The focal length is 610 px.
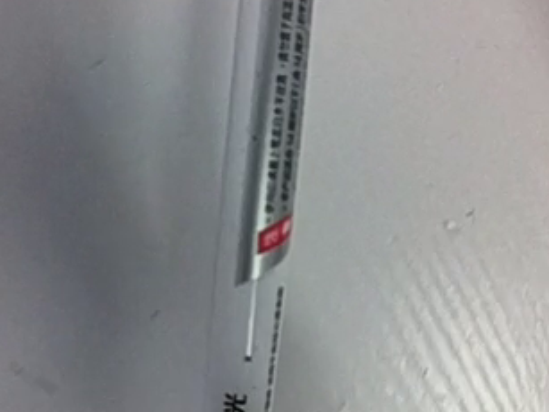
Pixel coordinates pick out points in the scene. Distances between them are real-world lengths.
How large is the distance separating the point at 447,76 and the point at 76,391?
100 millimetres

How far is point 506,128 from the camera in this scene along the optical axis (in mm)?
116

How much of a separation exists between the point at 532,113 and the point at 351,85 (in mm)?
38

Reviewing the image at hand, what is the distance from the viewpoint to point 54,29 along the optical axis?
0.117 m

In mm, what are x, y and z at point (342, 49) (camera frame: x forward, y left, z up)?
(116, -13, 31)

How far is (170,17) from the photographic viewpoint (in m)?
0.117

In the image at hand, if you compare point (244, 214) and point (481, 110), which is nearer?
point (244, 214)

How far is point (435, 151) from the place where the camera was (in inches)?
4.60

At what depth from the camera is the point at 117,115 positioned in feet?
0.385

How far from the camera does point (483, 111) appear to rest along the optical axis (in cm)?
11.6

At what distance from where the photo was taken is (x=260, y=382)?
0.262 ft

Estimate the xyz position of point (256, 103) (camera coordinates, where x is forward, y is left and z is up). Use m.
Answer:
(0.072, 0.002, 0.012)

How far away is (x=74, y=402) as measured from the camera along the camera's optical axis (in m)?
0.119

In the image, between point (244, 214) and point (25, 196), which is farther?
point (25, 196)

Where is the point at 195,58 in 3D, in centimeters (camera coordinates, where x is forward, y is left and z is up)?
(11.7, 1.5, 2.9)

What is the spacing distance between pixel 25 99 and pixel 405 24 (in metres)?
0.079

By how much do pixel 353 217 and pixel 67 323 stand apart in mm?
62

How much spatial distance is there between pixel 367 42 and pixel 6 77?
0.075m

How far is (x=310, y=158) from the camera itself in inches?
4.61

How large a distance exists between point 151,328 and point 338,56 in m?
0.065

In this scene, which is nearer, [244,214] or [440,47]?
[244,214]
